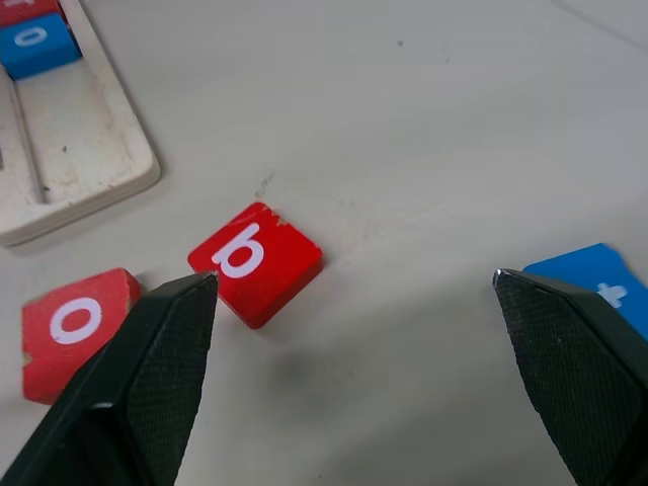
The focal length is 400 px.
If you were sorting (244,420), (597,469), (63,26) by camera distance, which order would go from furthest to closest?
(63,26) → (244,420) → (597,469)

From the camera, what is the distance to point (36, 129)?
15.8 cm

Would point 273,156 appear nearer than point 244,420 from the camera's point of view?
No

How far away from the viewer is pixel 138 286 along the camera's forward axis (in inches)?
4.64

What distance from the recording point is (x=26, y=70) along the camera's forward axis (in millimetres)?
176

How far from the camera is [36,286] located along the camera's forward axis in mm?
122

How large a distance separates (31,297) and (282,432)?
3.45 inches

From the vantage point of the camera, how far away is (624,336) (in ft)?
0.214

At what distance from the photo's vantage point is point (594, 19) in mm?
169

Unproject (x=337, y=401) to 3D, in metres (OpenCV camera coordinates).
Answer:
(0.005, 0.038, 0.097)

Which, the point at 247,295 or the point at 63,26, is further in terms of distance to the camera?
the point at 63,26

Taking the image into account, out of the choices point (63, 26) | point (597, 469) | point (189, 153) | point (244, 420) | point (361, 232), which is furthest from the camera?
point (63, 26)

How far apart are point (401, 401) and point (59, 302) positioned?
96 mm

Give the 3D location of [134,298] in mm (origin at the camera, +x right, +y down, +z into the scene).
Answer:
(-52, 16, 113)

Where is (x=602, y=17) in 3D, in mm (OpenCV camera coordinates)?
(122, -97, 169)

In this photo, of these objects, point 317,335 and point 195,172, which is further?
point 195,172

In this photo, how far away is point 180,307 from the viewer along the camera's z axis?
7.5cm

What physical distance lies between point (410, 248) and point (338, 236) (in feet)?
0.071

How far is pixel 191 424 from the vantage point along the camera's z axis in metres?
0.078

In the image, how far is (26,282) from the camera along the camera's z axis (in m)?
0.123

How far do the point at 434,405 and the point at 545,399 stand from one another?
0.025 meters

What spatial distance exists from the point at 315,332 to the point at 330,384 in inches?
0.55

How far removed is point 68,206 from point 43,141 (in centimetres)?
4.3
